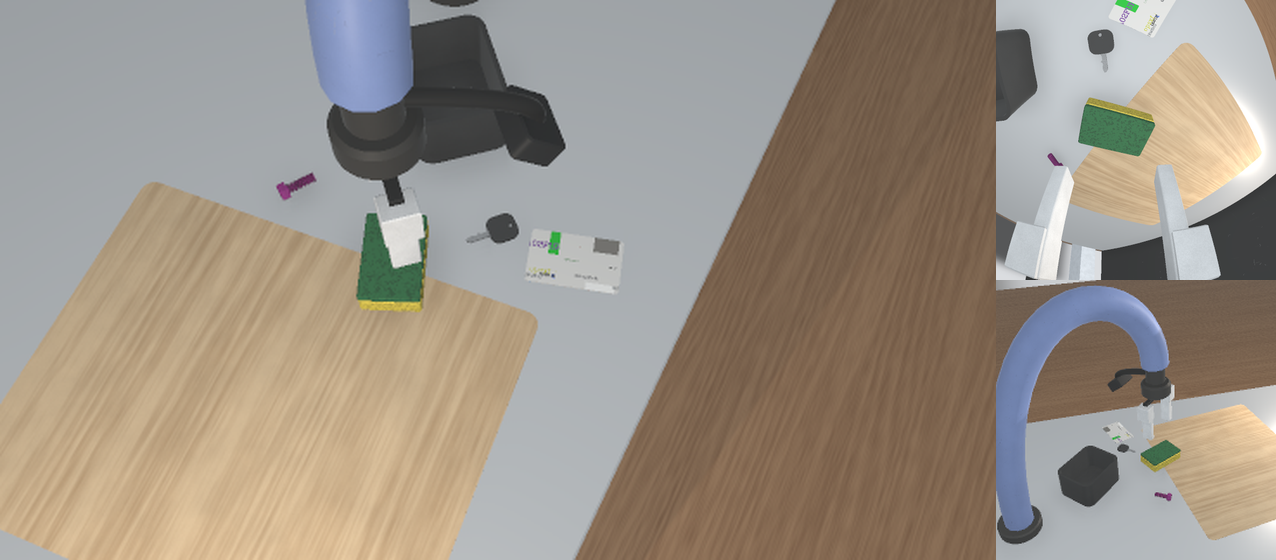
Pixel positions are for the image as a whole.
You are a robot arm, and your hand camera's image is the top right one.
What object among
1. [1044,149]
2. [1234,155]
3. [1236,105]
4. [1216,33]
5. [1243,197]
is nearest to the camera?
[1216,33]

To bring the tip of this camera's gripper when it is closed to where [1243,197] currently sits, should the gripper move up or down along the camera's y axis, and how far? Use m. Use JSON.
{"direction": "down", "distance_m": 0.171}

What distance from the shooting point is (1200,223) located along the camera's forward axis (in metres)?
0.488

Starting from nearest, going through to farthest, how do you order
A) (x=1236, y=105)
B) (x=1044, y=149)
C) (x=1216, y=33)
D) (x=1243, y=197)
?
(x=1216, y=33), (x=1236, y=105), (x=1044, y=149), (x=1243, y=197)

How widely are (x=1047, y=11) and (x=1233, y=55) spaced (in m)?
0.232

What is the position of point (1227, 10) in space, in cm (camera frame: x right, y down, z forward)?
(11.4, -15.6, 11.3)

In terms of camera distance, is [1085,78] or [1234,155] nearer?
[1085,78]

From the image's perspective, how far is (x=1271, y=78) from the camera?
168 mm

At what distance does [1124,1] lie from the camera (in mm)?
110

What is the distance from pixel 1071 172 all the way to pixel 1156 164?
158mm

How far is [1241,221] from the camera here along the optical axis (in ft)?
1.246

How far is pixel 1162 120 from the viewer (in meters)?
0.207

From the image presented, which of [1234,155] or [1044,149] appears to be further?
[1234,155]

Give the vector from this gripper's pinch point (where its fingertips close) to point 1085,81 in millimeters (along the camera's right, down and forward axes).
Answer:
(-40, -99, 40)

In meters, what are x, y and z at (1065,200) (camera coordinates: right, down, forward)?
(-0.054, 0.048, 0.103)

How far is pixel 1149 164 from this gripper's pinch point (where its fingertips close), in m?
0.144

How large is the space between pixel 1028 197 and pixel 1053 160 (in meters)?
0.226

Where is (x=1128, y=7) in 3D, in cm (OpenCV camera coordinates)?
(-0.6, -13.7, 11.5)

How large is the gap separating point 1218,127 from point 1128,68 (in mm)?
167

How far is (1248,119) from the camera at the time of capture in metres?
0.217

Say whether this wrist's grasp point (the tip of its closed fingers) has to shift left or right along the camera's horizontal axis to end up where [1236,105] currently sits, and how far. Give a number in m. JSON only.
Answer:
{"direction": "right", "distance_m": 0.178}

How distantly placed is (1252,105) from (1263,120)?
59 millimetres

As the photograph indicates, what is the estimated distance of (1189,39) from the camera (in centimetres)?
14.1

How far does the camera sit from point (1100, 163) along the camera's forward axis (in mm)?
249

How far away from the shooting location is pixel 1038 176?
265 millimetres

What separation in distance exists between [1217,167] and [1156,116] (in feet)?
0.627
